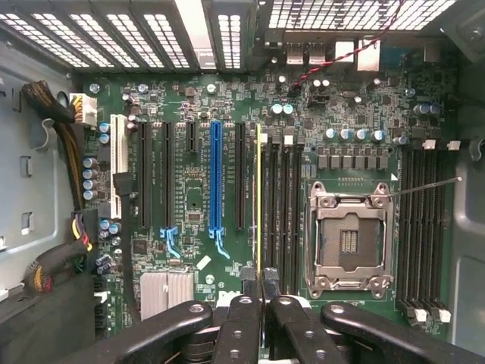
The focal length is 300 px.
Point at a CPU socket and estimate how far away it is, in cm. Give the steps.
Pixel: (349, 235)
Endpoints: (348, 289), (349, 194)
Span in the image = sqrt((349 - 348)^2 + (289 - 194)^2) = 95 px
Physical span ≈ 8.3 cm
Distance = focal length * physical span / span in the image = 300 * 8.3 / 95 = 26.2 cm
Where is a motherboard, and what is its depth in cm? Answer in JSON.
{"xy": [196, 228], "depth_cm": 26.2}
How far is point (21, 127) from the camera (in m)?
0.196
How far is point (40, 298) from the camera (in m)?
0.183
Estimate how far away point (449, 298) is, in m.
0.262
